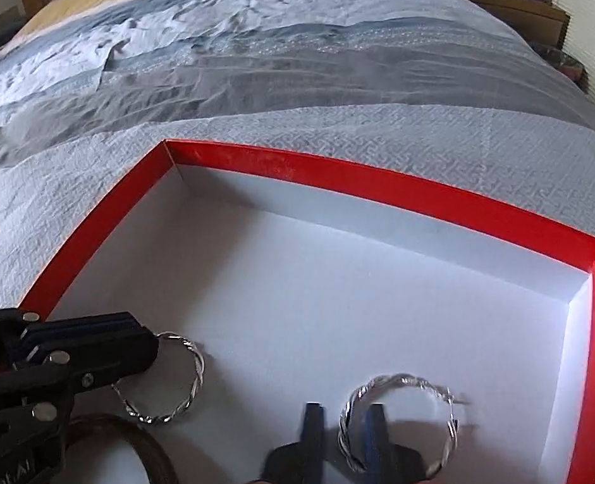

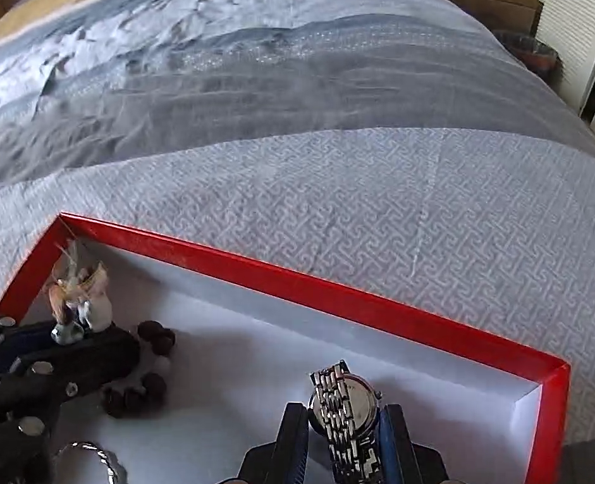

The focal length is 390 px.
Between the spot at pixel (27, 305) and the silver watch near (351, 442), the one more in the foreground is the silver watch near (351, 442).
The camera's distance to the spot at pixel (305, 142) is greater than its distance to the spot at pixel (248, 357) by three inches.
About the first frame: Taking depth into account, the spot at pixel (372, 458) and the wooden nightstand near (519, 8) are sixty inches apart.
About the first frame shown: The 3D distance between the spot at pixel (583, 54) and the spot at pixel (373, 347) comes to fifty-eight inches.
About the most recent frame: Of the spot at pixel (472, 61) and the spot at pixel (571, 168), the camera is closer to the spot at pixel (571, 168).
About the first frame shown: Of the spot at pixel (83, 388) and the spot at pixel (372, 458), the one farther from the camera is the spot at pixel (83, 388).
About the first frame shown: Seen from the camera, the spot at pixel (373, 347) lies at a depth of five inches.
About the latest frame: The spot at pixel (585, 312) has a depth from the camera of five inches.
